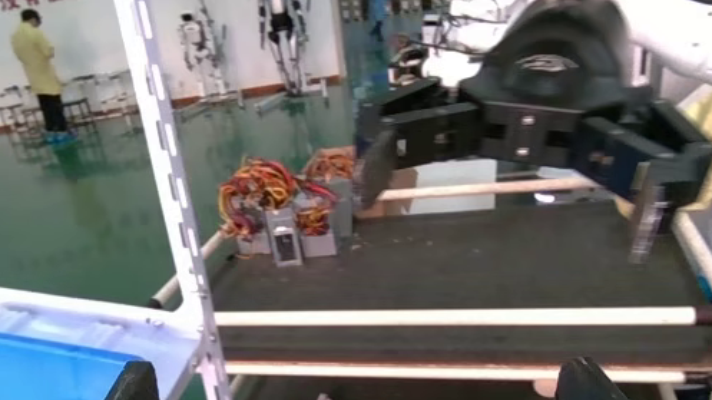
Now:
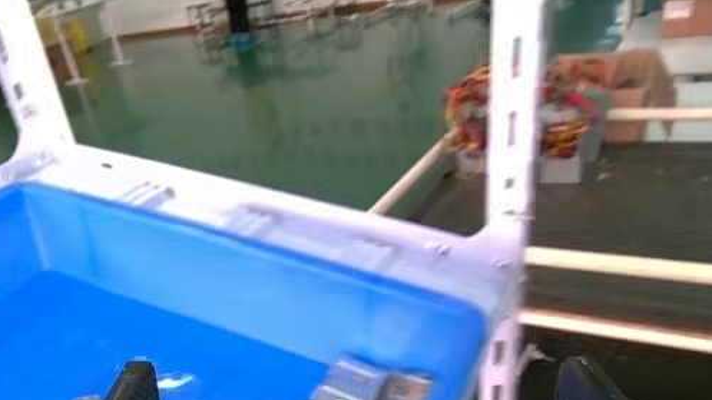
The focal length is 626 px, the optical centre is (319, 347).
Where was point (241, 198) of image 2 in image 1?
[1, 299]
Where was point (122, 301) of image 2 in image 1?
out of view
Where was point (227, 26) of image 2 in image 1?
[42, 125]
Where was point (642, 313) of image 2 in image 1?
[377, 354]
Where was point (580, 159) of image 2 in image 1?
[334, 235]
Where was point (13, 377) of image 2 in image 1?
out of view
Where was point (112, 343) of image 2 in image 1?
out of view
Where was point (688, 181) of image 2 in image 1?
[418, 245]
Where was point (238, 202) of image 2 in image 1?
out of view
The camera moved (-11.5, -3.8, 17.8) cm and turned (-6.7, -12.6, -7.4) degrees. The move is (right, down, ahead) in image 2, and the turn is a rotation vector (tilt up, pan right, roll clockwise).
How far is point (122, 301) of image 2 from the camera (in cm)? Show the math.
Same point in image 1: out of view, so can't triangulate
Depth ≈ 46.5 cm
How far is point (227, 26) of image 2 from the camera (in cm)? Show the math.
Same point in image 1: (42, 125)
Lens distortion: small
Corrected for the turn = (42, 125) rotated by (6.7, 12.6, 7.4) degrees = (219, 31)
Parallax in x = 219 - 227 = -8 px, too small to triangulate
Depth ≈ 559.2 cm
